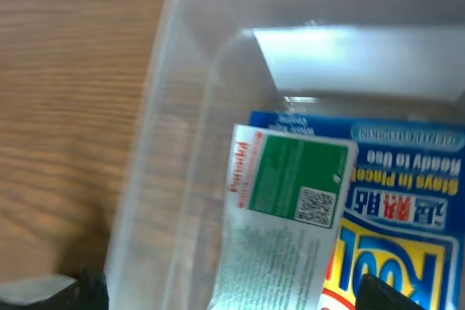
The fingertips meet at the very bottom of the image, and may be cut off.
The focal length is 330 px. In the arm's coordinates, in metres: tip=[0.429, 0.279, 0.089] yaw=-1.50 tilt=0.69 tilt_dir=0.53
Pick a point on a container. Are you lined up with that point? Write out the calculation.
Container: pixel (454, 36)
Going straight down, the gripper lands at: (266, 283)
Offset right in the picture ≈ 0.092 m
Offset up in the picture ≈ 0.125 m
Picture right, in the arm's axes = (cos(yaw), sin(yaw)) = (cos(-1.50), sin(-1.50)) = (0.071, -0.997)
Picture up, in the arm's axes = (-sin(yaw), cos(yaw)) = (0.997, 0.071)
Move = offset right × picture right + offset up × picture up = 0.092 × (0.071, -0.997) + 0.125 × (0.997, 0.071) = (0.131, -0.083) m
Goal = tip + move = (0.429, 0.279) + (0.131, -0.083) = (0.560, 0.196) m
Distance to move = √(0.131² + (-0.083)²) = 0.155 m
Lined up (within 0.02 m)? 0.155 ≥ 0.02, so no
